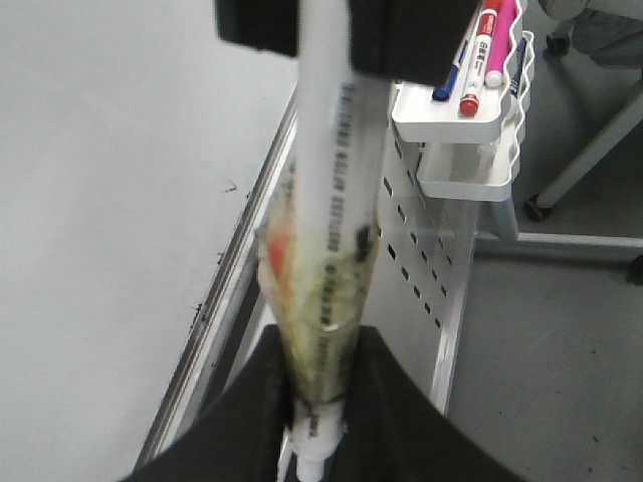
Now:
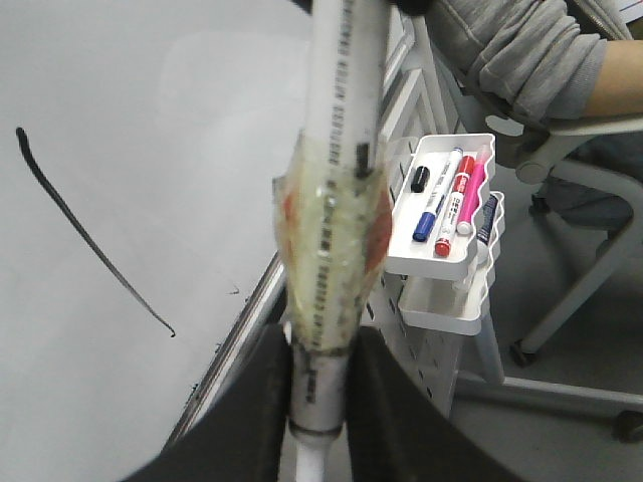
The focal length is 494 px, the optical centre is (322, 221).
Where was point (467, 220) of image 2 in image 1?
[498, 69]
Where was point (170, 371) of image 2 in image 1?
[164, 295]
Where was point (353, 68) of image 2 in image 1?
moved
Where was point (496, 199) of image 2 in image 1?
[525, 40]
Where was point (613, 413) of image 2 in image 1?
[628, 258]
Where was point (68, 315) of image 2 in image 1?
[1, 253]
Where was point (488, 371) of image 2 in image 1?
[503, 229]
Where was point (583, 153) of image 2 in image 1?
out of view
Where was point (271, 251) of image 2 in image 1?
[270, 130]
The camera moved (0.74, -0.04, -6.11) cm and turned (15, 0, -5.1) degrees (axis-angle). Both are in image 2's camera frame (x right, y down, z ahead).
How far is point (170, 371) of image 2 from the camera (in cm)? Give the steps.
Same point in image 1: (164, 295)
Lens distortion: small
With the camera's turn undone = (164, 295) rotated by (-15, 0, 5.1) degrees = (140, 420)
Disparity in y = 420 − 371 = 49 px
Pixels from centre = 420 − 221 = 199 px
Depth = (focal length × move down − pixels from centre × move ahead) / disparity = (494 × (-0.04) − 199 × (-6.11)) / 49 = (-19.76 − (-1215.89)) / 49 = 1196.13 / 49 = 24.4 cm
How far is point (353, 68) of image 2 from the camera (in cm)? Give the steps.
Same point in image 1: it moved, so can't triangulate
Depth by eye ≈ 8.9 cm
